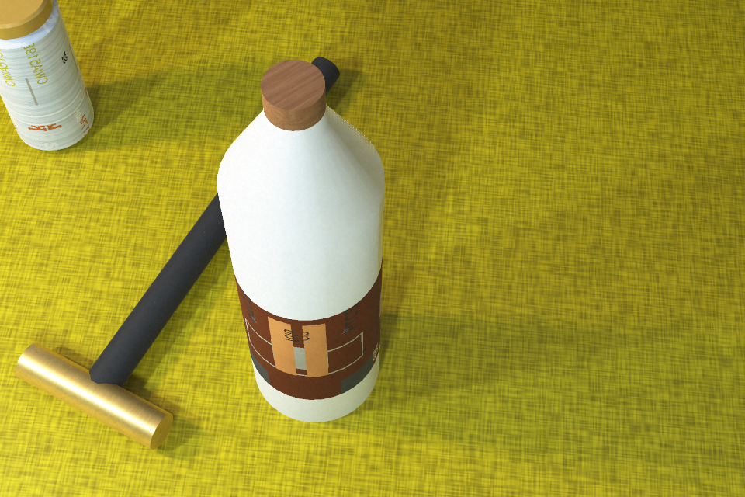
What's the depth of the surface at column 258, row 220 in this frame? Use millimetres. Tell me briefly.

The surface at column 258, row 220 sits about 562 millimetres away.

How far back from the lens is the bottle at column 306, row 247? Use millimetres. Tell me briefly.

Looks like 565 millimetres.

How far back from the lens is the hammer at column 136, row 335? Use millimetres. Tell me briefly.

Roughly 772 millimetres.

